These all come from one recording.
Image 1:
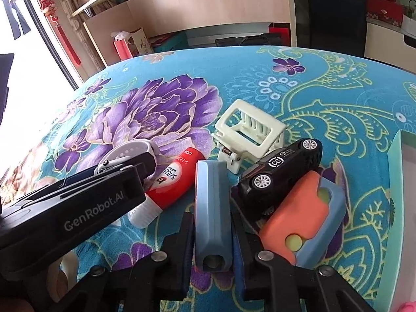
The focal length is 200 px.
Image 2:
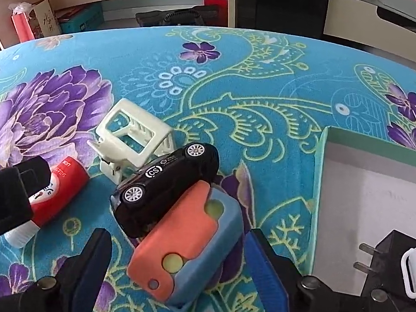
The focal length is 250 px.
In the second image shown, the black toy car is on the left.
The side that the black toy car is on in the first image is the right.
